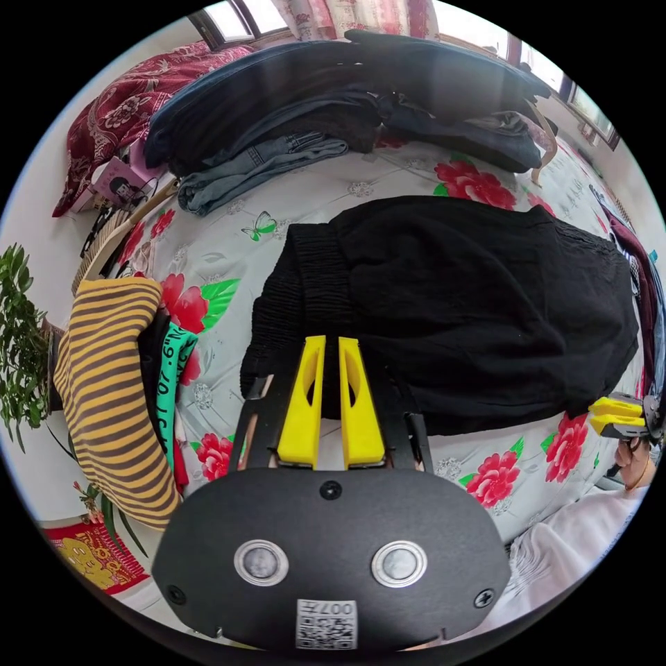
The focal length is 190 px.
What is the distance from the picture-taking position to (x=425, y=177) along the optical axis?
237 millimetres

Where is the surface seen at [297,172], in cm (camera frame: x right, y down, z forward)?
(-6.6, -29.5, 26.8)

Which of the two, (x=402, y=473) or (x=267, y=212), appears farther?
(x=267, y=212)

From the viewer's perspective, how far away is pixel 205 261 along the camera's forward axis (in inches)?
10.27

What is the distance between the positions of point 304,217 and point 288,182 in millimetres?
100

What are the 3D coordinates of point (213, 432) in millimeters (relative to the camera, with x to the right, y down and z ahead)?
(-169, 130, 221)

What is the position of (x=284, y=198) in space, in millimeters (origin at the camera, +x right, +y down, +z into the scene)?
(-81, -224, 260)

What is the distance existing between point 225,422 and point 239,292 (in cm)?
17.5

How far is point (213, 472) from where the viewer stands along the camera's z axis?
0.210 metres

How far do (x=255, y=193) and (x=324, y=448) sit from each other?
407 mm

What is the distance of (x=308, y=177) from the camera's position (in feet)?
0.862

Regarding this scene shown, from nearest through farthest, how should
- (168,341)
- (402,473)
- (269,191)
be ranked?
(402,473) → (168,341) → (269,191)

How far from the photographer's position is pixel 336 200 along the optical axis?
0.247 metres

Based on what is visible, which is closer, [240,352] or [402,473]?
[402,473]

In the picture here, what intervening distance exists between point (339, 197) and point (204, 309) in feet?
0.851

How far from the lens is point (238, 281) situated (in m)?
0.245

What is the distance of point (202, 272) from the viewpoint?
258mm

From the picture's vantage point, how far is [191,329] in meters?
0.244

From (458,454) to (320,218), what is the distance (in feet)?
1.160

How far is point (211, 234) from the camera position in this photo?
0.884ft

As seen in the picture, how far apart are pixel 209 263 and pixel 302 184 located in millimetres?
201

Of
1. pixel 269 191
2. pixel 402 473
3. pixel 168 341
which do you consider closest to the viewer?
pixel 402 473
